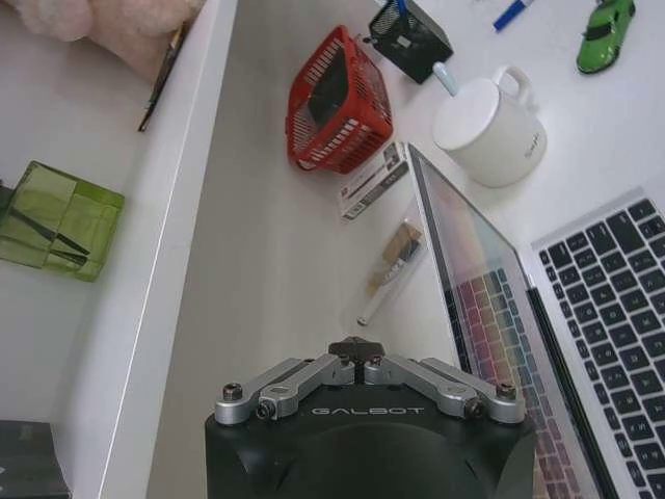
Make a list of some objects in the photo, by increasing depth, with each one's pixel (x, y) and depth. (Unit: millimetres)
white mug: [493, 134], 377 mm
green transparent pen holder: [64, 224], 389 mm
green toy car: [608, 24], 389 mm
clear plastic package: [402, 253], 525 mm
black mesh pen holder: [402, 32], 566 mm
red plastic basket: [363, 124], 593 mm
small white box: [373, 179], 610 mm

